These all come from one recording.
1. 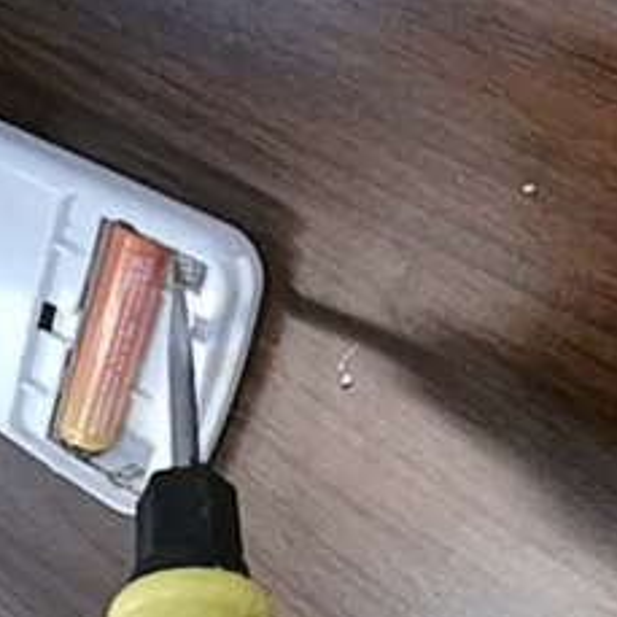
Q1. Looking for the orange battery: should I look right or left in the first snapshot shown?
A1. left

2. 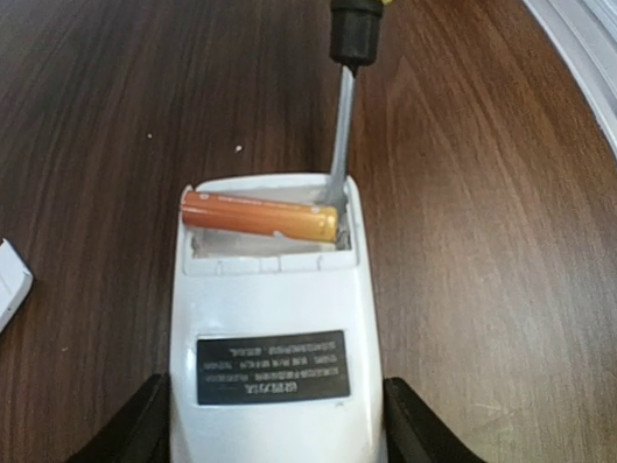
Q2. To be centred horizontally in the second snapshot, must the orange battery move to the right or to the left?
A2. right

